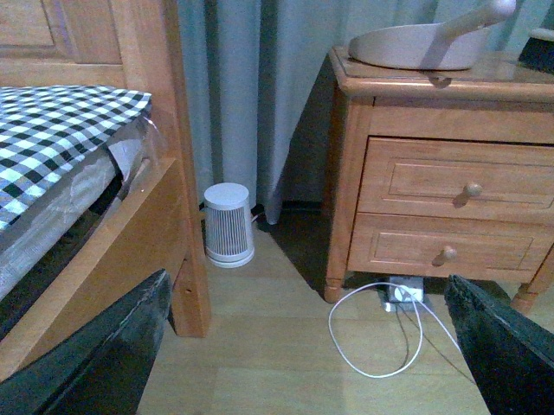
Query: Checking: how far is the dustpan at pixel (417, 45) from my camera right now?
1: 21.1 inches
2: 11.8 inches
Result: 1
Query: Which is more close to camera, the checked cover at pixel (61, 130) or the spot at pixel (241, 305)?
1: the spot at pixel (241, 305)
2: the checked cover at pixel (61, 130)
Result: 2
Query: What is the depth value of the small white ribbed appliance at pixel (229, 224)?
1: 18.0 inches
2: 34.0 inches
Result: 2
